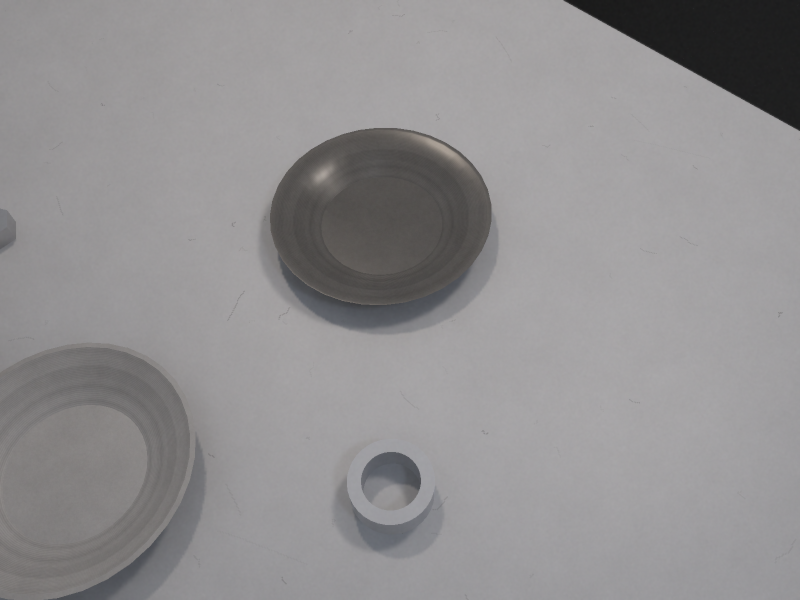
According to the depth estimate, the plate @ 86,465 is 44 cm from the camera.
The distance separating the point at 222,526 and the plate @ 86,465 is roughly 9 cm.
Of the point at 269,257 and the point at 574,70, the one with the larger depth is the point at 574,70.
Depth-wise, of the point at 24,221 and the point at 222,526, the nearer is the point at 222,526.
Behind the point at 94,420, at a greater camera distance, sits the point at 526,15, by 18 cm.
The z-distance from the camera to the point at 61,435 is 45 cm.
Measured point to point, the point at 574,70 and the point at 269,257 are 28 cm apart.
